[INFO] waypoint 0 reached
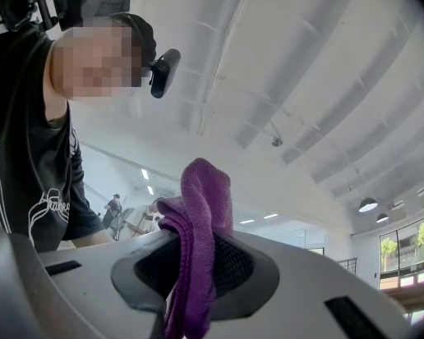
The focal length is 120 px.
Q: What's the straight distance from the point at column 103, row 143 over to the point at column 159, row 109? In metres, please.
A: 1.67 m
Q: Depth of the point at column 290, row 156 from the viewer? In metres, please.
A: 3.35 m
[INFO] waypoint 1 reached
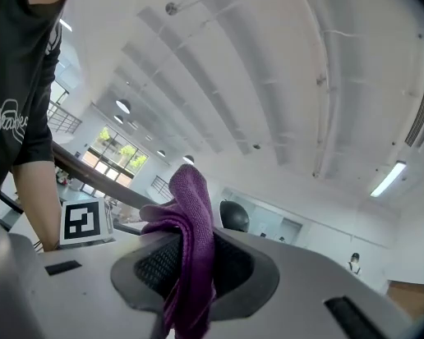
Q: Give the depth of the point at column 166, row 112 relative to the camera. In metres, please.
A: 4.76 m
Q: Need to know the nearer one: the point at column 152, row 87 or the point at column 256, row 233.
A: The point at column 152, row 87
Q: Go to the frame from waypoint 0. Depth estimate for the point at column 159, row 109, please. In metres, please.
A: 2.57 m
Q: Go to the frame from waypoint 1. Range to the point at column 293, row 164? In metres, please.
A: 3.86 m
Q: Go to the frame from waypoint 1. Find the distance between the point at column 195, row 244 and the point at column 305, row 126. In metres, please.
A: 3.36 m
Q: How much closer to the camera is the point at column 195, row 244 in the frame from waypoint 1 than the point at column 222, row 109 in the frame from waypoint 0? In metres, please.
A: 2.44 m
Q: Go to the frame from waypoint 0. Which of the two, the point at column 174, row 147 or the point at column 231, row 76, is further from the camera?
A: The point at column 174, row 147
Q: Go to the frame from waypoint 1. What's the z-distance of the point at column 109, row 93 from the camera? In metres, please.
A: 4.14 m
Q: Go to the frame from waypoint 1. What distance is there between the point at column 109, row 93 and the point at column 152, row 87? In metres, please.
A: 2.76 m
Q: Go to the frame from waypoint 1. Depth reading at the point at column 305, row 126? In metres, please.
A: 2.44 m
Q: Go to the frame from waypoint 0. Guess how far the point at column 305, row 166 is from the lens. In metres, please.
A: 3.48 m
